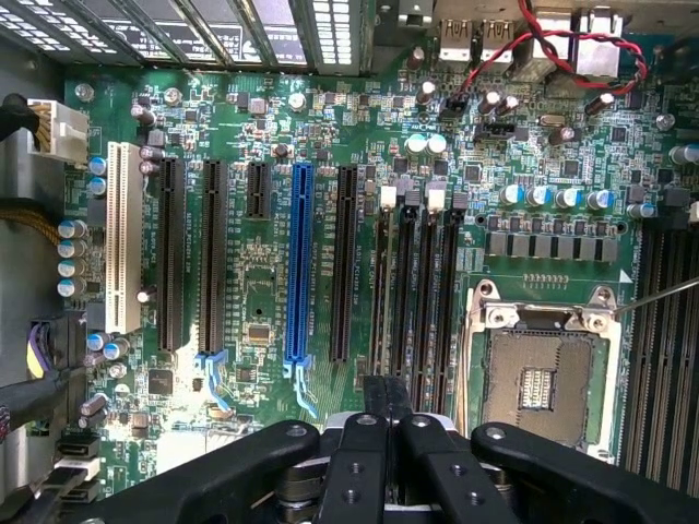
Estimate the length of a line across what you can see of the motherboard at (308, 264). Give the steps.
True size ~ 26.6 cm
Edges: (72, 280), (640, 243)
Size in the image = sqrt((640 - 72)**2 + (280 - 243)**2) = 569 px
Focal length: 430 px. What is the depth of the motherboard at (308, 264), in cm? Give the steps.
Depth = focal length * true size / size in the image = 430 * 26.6 / 569 = 20.1 cm
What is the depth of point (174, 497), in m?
0.077
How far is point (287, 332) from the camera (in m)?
0.198
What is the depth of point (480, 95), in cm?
19.5
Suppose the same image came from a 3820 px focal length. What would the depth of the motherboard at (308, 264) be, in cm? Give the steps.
Depth = focal length * true size / size in the image = 3820 * 26.6 / 569 = 178.6 cm
